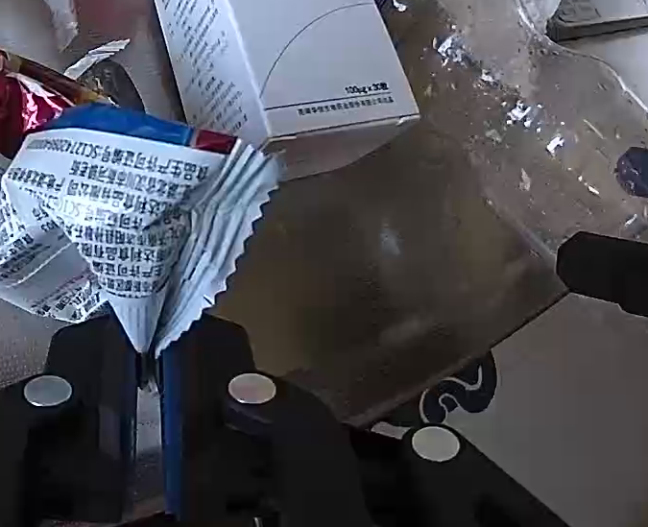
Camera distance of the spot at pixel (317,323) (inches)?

6.5

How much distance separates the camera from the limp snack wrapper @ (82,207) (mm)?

89

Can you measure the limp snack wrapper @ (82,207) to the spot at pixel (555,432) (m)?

1.352

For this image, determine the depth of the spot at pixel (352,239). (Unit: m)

0.178

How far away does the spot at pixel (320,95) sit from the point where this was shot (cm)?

13.0

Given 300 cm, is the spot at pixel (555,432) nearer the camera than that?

yep

